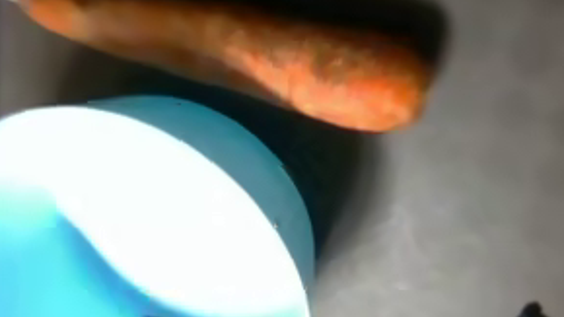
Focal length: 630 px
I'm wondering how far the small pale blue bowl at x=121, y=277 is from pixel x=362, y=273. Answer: Around 9.2 centimeters, point to point.
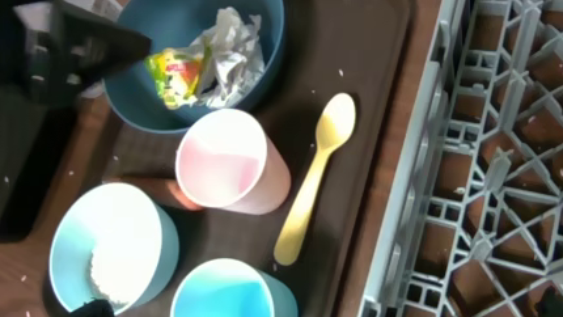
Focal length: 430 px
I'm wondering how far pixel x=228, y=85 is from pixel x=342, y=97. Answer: Around 10.4 centimeters, point to point.
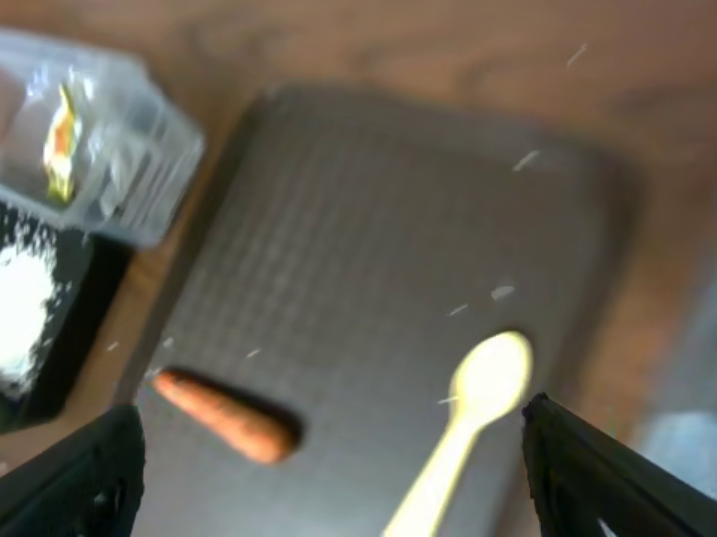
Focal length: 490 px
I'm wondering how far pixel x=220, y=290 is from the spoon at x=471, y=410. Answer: Around 20.7 centimeters, point to point.
